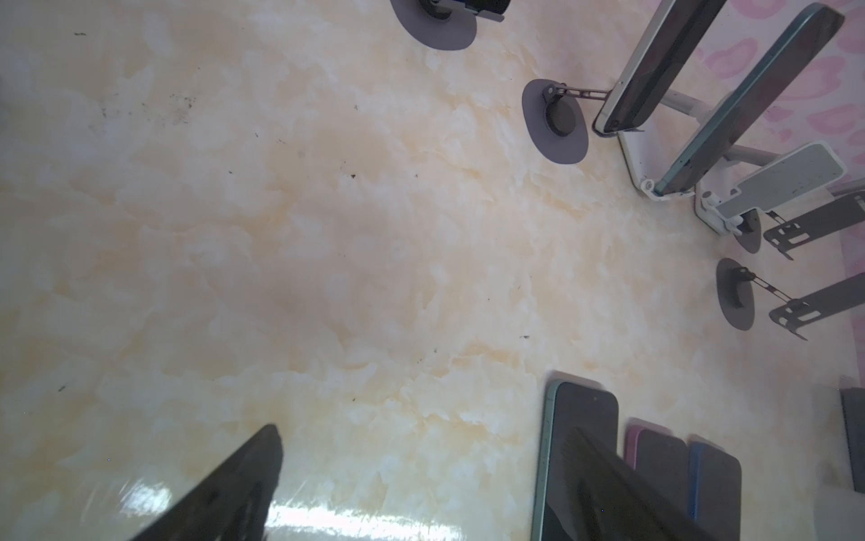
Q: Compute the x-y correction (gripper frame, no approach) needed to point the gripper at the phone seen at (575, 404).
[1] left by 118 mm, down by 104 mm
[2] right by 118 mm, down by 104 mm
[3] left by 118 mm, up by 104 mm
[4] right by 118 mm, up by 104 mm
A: 2
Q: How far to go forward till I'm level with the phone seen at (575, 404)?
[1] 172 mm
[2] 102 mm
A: 2
